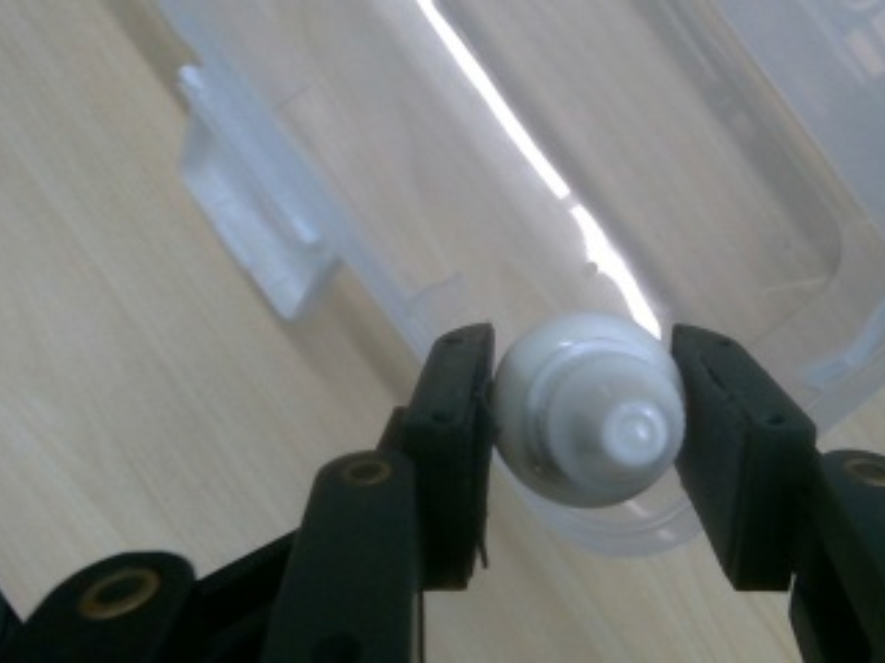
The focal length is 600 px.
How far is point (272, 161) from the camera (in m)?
0.167
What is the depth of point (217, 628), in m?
0.060
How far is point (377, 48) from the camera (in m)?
0.269
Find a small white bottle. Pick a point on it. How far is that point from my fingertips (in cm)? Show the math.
Where the fingertips would meet: pixel (572, 366), depth ≈ 11.2 cm
Small white bottle: pixel (587, 393), depth ≈ 7.9 cm
Forward = object depth - fingertip depth = 7.9 - 11.2 = -3.3 cm
Right of the fingertips ≈ -0.1 cm
Down from the fingertips ≈ 0.2 cm
Straight-line distance = √(forward² + right² + down²) = √((-3.3)² + (-0.1)² + 0.2²) = 3.3 cm
